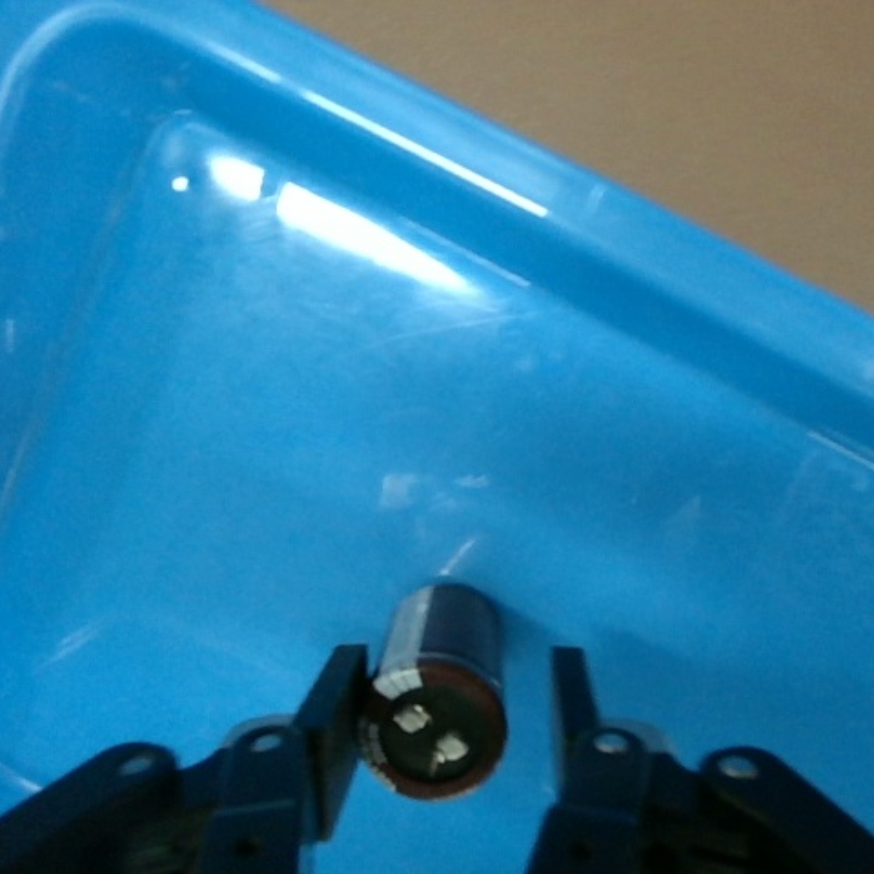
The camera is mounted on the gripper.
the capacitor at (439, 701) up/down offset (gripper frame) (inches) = 0.6 up
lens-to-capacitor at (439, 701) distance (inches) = 5.3
